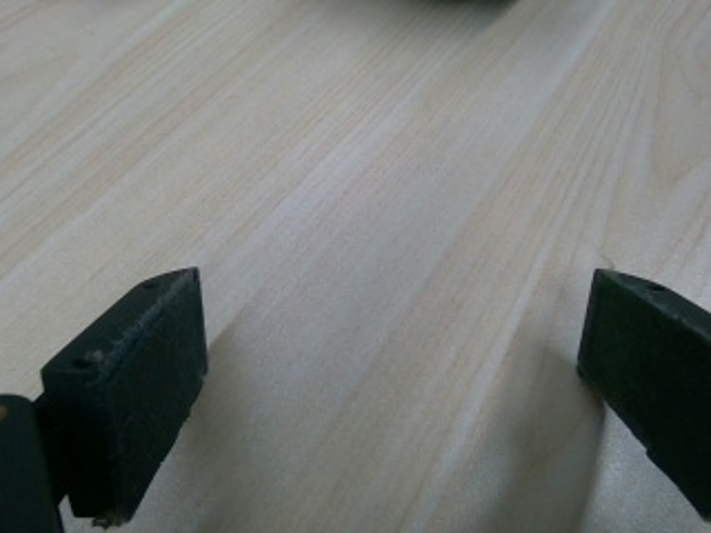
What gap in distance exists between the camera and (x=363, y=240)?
0.389 ft

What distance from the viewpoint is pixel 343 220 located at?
12.1 cm

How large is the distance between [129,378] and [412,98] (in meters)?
0.110

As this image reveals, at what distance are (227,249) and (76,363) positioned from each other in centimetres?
5.8

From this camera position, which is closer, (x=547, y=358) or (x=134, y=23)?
(x=547, y=358)

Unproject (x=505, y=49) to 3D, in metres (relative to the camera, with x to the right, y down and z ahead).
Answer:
(0.047, -0.068, 0.152)

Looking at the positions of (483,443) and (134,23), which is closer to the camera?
(483,443)

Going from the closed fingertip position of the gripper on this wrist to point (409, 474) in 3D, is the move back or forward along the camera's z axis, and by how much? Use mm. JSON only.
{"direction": "back", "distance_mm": 20}

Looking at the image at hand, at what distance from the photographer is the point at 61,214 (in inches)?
4.78

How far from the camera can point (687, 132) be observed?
0.136 m

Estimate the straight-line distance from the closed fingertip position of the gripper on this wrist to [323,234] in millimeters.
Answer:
23

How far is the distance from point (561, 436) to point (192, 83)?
5.33 inches

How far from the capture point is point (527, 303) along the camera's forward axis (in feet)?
0.364

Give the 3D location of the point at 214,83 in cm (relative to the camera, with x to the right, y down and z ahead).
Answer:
(-4.2, -5.5, 14.4)

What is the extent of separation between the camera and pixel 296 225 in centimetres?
12.0

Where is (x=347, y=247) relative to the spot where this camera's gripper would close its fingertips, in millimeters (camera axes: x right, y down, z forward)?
(-10, -12, 4)

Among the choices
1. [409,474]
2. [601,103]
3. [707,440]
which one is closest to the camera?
[707,440]

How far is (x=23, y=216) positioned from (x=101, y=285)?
3.1cm

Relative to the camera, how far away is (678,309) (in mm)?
69

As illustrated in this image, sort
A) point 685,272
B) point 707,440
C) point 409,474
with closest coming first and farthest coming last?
point 707,440 < point 409,474 < point 685,272

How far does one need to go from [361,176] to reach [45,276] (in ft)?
0.265

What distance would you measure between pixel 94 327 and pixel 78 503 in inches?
0.91

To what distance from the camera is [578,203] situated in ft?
0.407

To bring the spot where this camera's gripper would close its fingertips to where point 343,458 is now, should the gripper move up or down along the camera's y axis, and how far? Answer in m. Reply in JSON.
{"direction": "down", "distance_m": 0.030}

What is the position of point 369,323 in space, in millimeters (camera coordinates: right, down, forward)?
(3, 13, 108)

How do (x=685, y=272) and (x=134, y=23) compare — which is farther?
(x=134, y=23)

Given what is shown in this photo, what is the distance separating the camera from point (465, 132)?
0.135m
